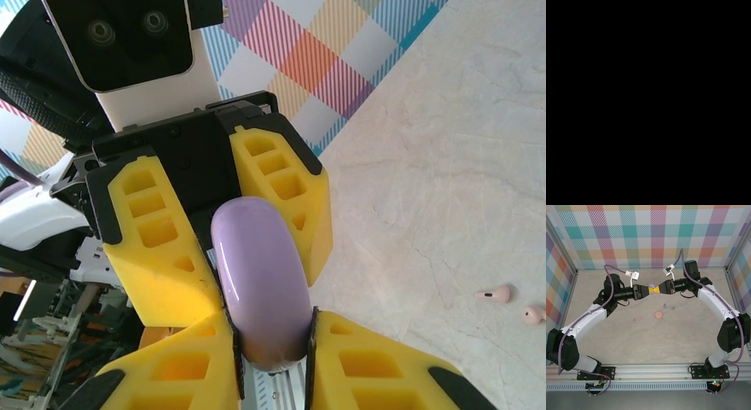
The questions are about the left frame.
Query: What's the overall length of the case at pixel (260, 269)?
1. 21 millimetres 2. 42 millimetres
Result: 2
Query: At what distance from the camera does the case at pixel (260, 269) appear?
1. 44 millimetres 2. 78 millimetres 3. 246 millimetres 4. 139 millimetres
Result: 2
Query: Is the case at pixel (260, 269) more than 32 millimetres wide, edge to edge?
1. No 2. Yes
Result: 1
